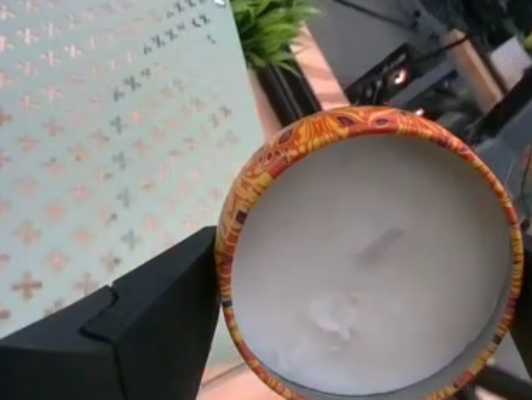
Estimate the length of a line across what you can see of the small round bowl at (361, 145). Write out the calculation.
Real size ≈ 5.9 cm
Edges: (216, 264), (522, 264)
Size in the image = 522 - 216 = 306 px
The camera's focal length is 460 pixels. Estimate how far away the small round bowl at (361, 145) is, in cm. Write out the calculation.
Depth = focal length × real size / size in the image = 460 × 5.9 / 306 = 8.9 cm
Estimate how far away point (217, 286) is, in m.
0.10
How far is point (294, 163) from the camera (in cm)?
8.7
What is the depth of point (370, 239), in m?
0.09
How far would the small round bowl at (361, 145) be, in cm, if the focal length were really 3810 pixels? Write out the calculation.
Depth = focal length × real size / size in the image = 3810 × 5.9 / 306 = 73.5 cm
